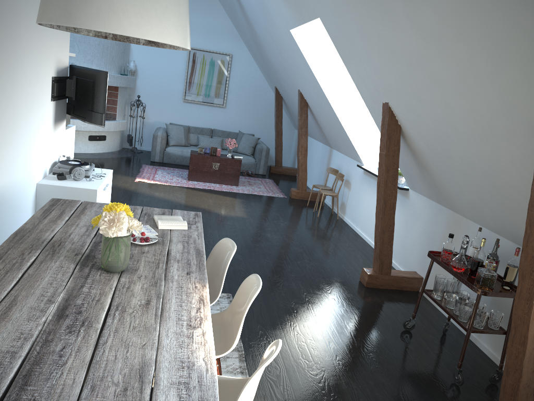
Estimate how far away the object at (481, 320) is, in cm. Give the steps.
Edge pixels: (486, 311), (479, 329)
Actual size: about 13.4 cm
Apparent size = sqrt((486 - 479)^2 + (329 - 311)^2) = 19 px
Focal length: about 460 px
Distance from the camera = focal length * actual size / apparent size = 460 * 13.4 / 19 = 324.4 cm
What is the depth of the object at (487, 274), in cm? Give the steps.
Edge pixels: (491, 260), (482, 290)
Actual size: about 21.3 cm
Apparent size = sqrt((491 - 482)^2 + (290 - 260)^2) = 31 px
Distance from the camera = focal length * actual size / apparent size = 460 * 21.3 / 31 = 316.1 cm
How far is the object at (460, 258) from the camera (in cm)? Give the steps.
Edge pixels: (468, 236), (452, 268)
Actual size: about 27.5 cm
Apparent size = sqrt((468 - 452)^2 + (268 - 236)^2) = 36 px
Distance from the camera = focal length * actual size / apparent size = 460 * 27.5 / 36 = 351.4 cm
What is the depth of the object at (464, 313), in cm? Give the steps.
Edge pixels: (466, 305), (464, 322)
Actual size: about 12.9 cm
Apparent size = sqrt((466 - 464)^2 + (322 - 305)^2) = 17 px
Distance from the camera = focal length * actual size / apparent size = 460 * 12.9 / 17 = 349.1 cm
